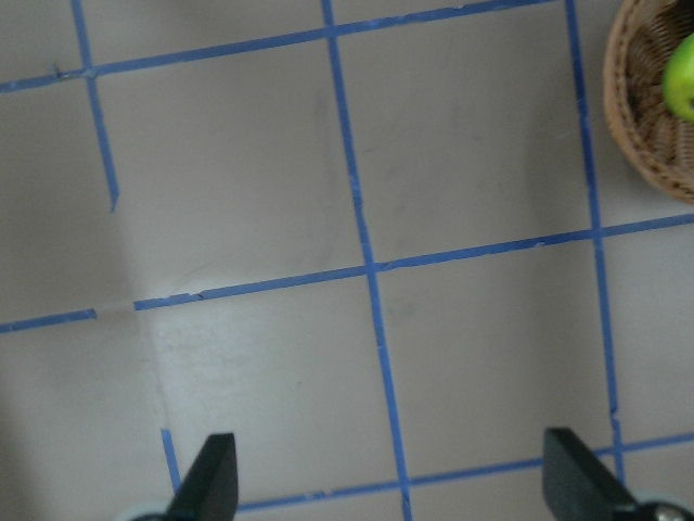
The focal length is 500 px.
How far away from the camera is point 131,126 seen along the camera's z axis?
1.642 feet

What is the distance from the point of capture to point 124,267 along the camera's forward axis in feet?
1.700

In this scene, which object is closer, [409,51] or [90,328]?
[409,51]

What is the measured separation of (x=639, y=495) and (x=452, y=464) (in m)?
0.211

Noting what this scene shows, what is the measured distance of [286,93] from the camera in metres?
0.497

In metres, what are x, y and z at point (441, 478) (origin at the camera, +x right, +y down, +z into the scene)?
(0.101, 0.237, 0.549)

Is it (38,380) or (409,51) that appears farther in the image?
(38,380)

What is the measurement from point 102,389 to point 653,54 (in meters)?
0.654

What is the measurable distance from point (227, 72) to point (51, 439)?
43.1cm

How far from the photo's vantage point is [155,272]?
51.9cm

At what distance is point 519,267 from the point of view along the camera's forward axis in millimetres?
520

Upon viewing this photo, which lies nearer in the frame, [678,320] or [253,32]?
[253,32]

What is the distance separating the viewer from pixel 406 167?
0.507m

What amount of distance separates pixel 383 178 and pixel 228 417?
0.300 m

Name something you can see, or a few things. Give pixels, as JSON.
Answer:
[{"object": "green apple", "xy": [683, 81]}]

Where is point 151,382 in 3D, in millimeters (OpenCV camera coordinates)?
(-210, 129, 534)

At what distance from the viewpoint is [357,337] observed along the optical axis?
52.9 centimetres

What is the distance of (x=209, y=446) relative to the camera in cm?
13.6
